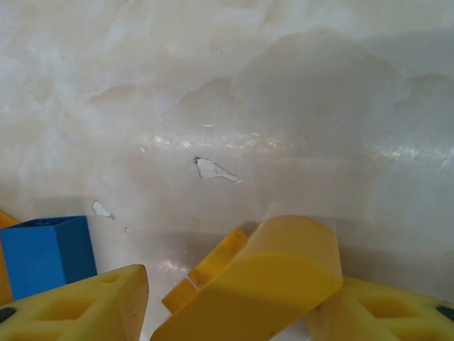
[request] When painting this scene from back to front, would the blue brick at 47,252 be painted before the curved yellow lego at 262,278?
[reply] yes
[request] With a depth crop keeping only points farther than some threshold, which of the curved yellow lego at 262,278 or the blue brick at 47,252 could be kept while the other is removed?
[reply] the blue brick
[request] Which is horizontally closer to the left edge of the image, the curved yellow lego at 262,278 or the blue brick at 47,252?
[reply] the blue brick
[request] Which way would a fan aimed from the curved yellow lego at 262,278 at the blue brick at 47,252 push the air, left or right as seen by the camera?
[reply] left
